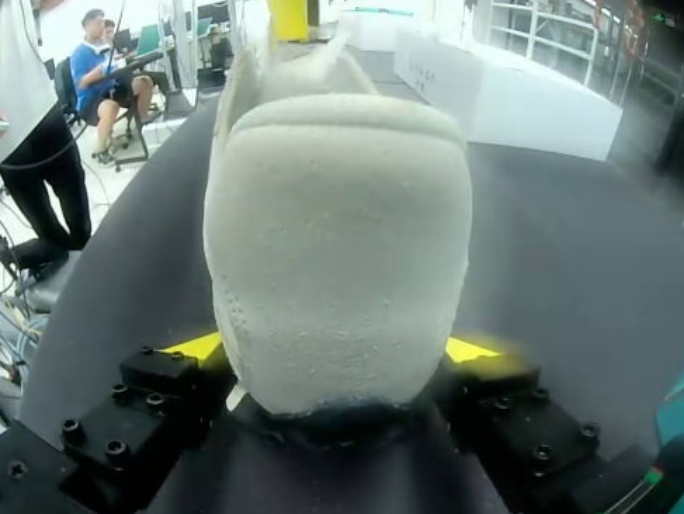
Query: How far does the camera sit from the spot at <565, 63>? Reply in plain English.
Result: Its depth is about 2.27 meters.
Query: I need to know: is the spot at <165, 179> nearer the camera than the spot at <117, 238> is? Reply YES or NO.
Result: NO.
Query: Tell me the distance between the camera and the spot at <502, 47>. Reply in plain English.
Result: That's 3.36 meters.
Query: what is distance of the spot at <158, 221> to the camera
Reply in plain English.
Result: Close to 0.20 meters.
